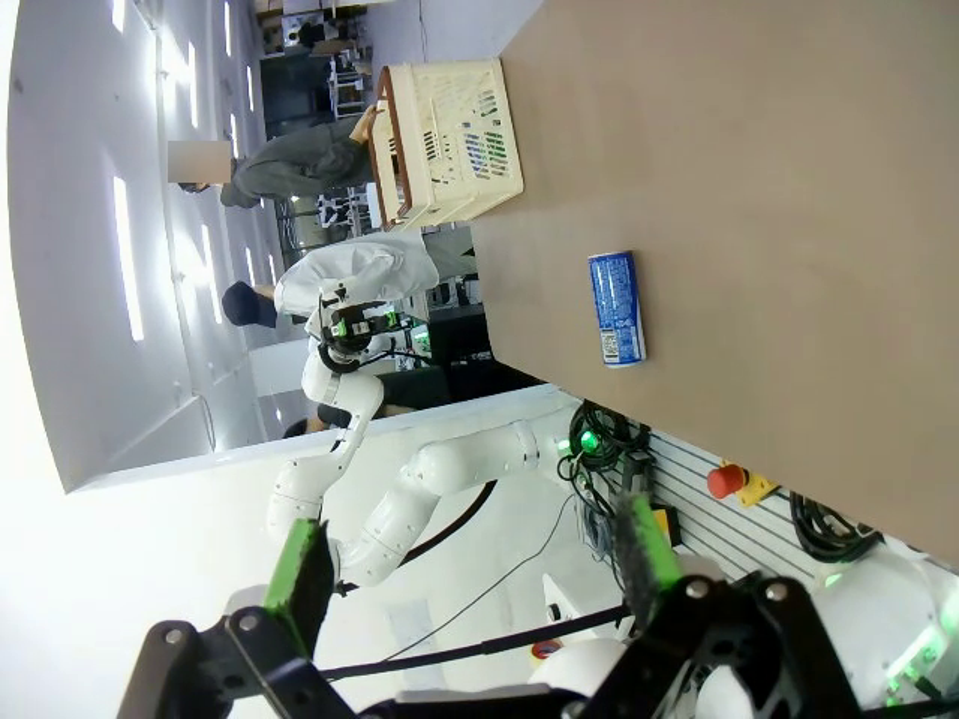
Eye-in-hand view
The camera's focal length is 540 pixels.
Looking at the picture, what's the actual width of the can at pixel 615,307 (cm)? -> 5.2
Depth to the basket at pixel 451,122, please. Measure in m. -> 0.843
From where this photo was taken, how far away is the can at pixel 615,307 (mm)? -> 616
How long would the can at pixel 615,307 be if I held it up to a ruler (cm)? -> 13.3
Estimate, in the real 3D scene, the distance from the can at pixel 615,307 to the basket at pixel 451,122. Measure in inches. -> 18.1
